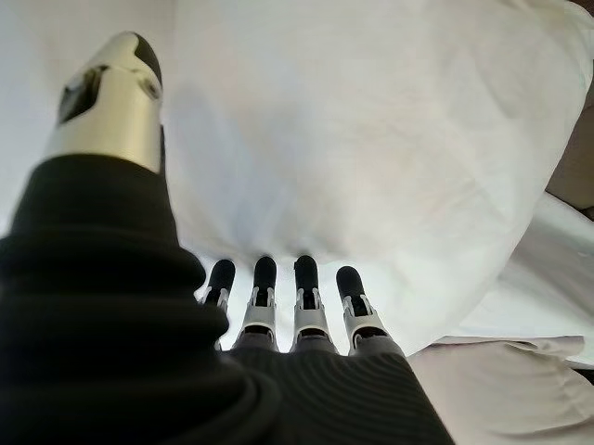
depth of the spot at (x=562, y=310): 34.9 centimetres
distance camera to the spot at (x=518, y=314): 34.8 centimetres
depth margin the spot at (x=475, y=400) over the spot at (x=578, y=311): 8.9 centimetres
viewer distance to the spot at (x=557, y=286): 35.6 centimetres
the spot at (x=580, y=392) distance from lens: 43.0 centimetres
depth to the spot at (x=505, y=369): 42.0 centimetres
